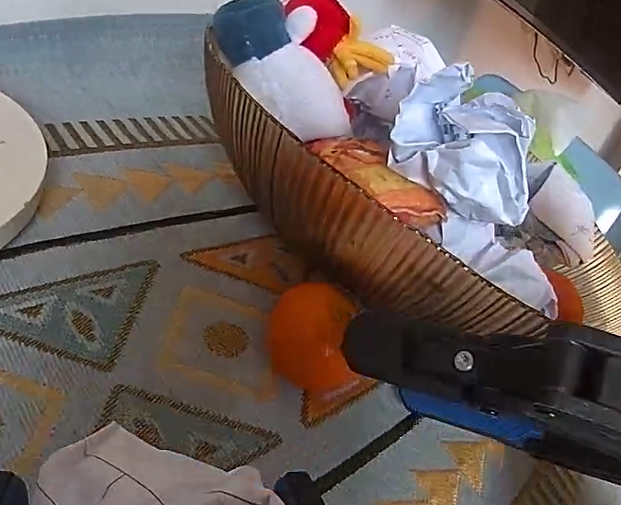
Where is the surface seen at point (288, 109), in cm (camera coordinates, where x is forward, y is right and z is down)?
(25.3, -0.7, -6.5)

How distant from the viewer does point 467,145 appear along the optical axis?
19.2cm

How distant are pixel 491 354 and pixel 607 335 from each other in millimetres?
32

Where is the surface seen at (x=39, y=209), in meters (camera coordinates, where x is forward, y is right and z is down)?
(0.214, -0.110, -0.020)

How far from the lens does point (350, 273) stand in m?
0.212

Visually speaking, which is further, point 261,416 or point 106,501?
point 261,416

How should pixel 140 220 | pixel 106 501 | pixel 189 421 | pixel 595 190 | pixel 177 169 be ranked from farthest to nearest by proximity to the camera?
1. pixel 595 190
2. pixel 177 169
3. pixel 140 220
4. pixel 189 421
5. pixel 106 501

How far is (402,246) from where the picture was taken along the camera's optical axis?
185 millimetres

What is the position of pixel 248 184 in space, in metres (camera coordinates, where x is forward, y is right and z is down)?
(0.232, -0.025, -0.028)

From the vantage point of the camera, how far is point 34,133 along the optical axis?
22.5 centimetres

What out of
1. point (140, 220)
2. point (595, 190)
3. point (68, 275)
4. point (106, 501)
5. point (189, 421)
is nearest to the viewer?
point (106, 501)

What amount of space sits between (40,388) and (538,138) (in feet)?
1.775

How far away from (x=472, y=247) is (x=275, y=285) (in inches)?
3.45

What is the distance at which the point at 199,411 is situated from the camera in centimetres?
17.8

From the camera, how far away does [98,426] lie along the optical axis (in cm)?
15.5

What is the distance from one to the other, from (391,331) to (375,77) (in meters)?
0.163

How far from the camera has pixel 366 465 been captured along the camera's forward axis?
19.6cm

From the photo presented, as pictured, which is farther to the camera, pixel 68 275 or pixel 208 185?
pixel 208 185

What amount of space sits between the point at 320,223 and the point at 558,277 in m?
0.145

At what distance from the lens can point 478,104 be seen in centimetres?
21.0

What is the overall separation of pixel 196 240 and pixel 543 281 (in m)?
0.150

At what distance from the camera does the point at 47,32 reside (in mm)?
305

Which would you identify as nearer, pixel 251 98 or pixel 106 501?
pixel 106 501
